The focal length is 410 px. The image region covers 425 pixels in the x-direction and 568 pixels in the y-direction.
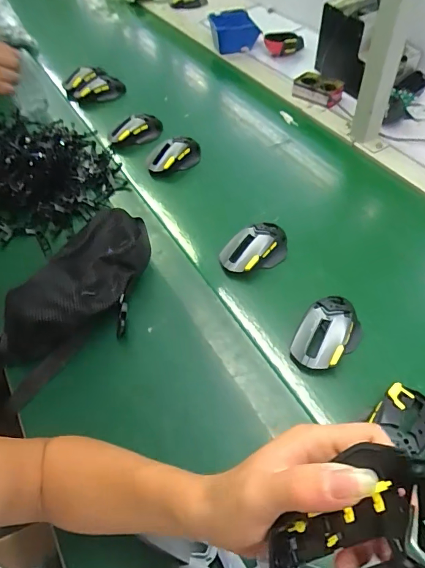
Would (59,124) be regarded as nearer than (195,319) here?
No

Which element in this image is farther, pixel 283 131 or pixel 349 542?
pixel 283 131

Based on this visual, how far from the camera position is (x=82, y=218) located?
0.69 meters

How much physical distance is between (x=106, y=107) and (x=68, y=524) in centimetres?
83.7

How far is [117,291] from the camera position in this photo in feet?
1.85

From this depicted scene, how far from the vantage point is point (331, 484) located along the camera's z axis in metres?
0.19

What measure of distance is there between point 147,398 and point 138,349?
67 millimetres

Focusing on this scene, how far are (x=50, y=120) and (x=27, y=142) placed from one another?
12.7cm

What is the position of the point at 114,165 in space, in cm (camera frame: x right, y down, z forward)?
(-18.4, -22.2, 75.8)

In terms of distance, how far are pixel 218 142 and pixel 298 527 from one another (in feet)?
2.51

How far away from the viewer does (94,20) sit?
1370 mm

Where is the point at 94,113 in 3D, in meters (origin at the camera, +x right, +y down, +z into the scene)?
(-0.270, -0.390, 0.928)

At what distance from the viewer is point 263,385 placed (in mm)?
505

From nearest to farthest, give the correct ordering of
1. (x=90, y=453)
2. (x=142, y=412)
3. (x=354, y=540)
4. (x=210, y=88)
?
(x=354, y=540), (x=90, y=453), (x=142, y=412), (x=210, y=88)

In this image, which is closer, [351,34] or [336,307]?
[336,307]

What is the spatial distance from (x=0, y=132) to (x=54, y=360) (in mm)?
577

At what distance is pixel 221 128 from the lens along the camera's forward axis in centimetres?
87.3

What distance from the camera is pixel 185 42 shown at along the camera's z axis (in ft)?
3.85

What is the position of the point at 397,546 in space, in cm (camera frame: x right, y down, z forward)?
(9.2, 13.1, 20.2)

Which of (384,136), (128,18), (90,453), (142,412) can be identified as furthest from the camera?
(128,18)

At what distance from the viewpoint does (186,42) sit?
116.1 centimetres

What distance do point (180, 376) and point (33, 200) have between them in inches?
16.17

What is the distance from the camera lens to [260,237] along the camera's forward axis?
1.987 ft
